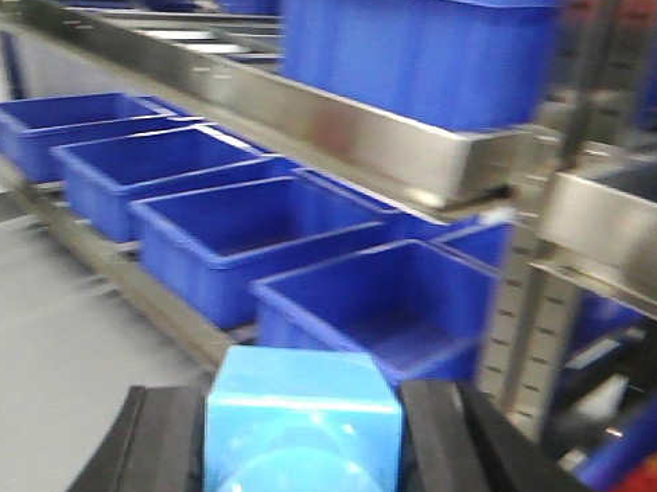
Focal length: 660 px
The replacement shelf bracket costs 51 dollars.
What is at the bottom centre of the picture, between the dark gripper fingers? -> It is a light blue, block-like object with a rounded shape on its front.
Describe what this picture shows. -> A gripper's dark fingers and a light blue object are in front of metal shelving with a row of empty dark blue bins on its lower level.
How far into the scene is pixel (115,41), counting from the camera (cm)? Tell me briefly. -> The camera sees pixel (115,41) at a depth of 121.8 cm.
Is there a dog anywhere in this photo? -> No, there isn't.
Less than 310 cm between the lens and pixel (198,3)? True or false? -> True
Is the block @ (304,409) in excess of 20 cm from the lens? True or false? -> False
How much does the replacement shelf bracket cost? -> The replacement shelf bracket costs 51 dollars.
